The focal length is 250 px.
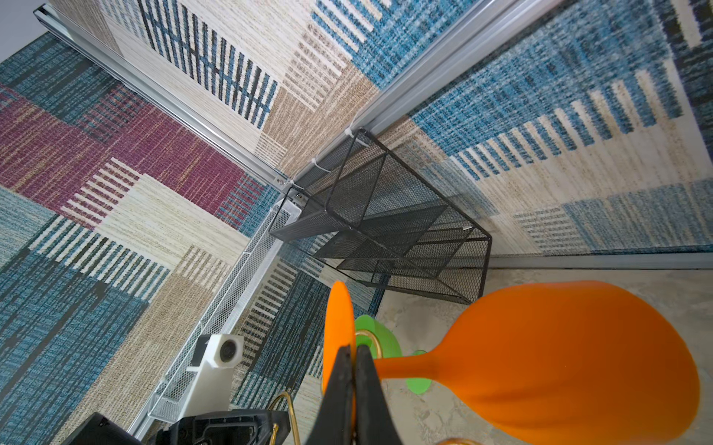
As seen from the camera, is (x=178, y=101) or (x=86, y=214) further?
(x=178, y=101)

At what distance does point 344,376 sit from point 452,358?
7.3cm

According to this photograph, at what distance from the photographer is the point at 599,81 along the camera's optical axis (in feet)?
0.754

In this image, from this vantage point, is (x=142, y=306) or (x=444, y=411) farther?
(x=142, y=306)

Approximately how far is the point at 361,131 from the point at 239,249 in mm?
456

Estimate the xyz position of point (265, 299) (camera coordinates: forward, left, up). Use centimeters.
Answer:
(64.1, 22.2, -18.9)

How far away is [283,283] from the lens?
66.9cm

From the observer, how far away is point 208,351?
0.271 metres

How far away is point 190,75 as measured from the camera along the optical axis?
1.533 ft

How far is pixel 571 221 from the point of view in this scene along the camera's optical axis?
373mm

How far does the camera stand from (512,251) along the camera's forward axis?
1.611 ft

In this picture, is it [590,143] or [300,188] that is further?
[300,188]

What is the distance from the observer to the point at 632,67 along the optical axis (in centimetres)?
21.3

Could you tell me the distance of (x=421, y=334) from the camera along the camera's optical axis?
0.558 meters

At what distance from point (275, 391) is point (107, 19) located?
2.572 ft

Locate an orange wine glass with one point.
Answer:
[559,354]

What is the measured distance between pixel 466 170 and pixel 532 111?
12.1 centimetres

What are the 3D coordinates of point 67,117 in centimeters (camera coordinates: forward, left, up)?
(49.9, 56.7, 19.2)
